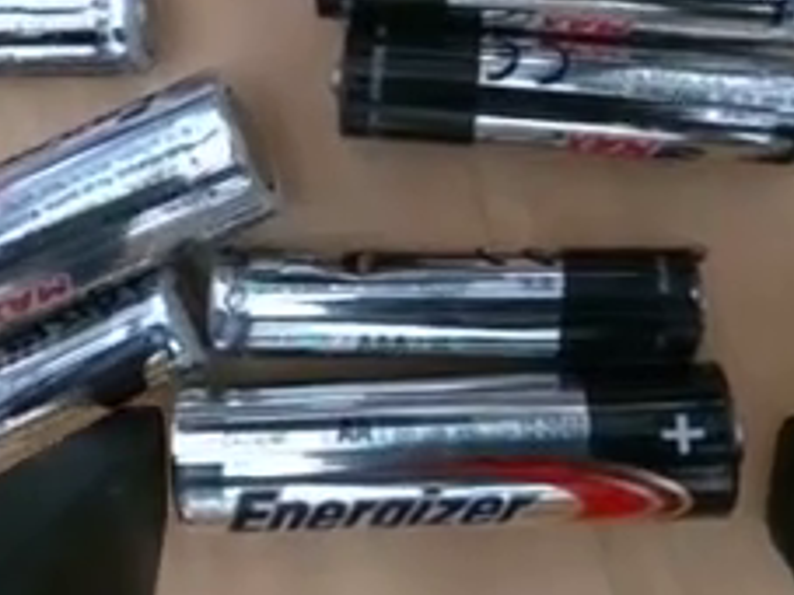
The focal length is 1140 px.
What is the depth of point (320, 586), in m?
0.111
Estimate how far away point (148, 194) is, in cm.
9.7
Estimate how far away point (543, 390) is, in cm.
9.9
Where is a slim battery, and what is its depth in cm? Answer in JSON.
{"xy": [596, 442], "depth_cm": 9.7}
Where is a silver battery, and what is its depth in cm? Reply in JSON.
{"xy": [15, 400], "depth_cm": 10.1}
